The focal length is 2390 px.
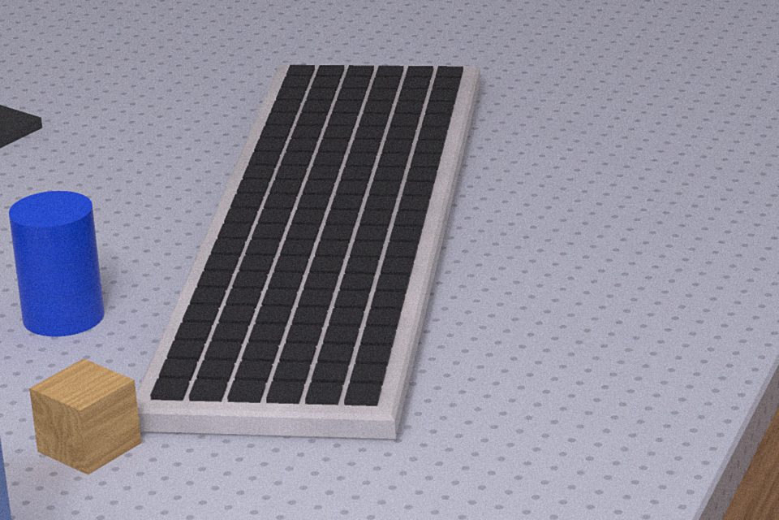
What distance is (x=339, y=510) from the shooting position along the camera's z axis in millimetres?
1091

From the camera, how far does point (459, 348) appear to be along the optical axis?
1.220 metres

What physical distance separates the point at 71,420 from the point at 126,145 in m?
0.374

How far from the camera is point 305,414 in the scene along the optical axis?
1.143 metres

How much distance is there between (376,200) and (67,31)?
1.269 feet

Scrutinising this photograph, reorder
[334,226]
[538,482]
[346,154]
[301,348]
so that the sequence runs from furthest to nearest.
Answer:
1. [346,154]
2. [334,226]
3. [301,348]
4. [538,482]

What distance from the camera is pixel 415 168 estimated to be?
137.6 centimetres

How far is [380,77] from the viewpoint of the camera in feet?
4.917

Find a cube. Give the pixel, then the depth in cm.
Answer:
[85, 416], 111.6 cm

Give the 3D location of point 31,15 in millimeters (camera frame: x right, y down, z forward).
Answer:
(-250, -171, 1670)

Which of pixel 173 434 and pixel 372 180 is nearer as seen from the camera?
pixel 173 434

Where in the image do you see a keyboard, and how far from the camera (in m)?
(317, 259), 1.279 m

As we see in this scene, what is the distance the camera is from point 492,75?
1.538 m

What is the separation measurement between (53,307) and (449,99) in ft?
1.080

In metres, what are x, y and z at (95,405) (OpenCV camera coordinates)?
(-0.138, 0.068, 1.119)

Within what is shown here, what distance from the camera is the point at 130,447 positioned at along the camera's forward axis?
3.759 ft

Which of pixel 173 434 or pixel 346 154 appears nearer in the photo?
pixel 173 434

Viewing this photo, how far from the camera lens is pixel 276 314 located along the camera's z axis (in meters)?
1.226

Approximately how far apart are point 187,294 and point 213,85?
12.39 inches
